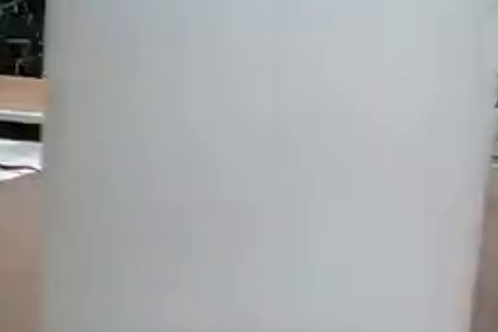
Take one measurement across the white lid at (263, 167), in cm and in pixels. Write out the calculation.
True size ≈ 5.3 cm
Edge pixels: (46, 158), (486, 177)
Size in pixels = √((486 - 46)² + (177 - 158)²) = 440 px
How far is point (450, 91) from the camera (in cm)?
8.2
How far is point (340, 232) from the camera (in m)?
0.080
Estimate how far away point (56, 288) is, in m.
0.090
